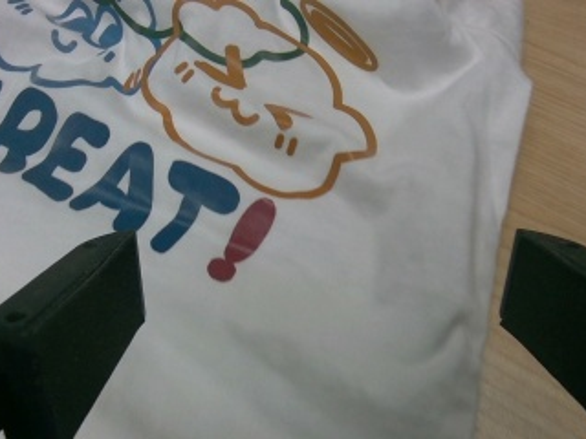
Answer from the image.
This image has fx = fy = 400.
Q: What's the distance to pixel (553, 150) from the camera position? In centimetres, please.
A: Depth: 16.3 centimetres.
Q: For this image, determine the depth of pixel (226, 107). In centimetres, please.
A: It's roughly 17.3 centimetres from the lens.
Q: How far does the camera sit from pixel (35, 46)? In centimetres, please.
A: Maybe 19.2 centimetres.
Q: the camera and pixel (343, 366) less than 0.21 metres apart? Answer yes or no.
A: Yes.
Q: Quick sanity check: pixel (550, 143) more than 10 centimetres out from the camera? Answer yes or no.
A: Yes.
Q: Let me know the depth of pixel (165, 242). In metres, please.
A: 0.145 metres.
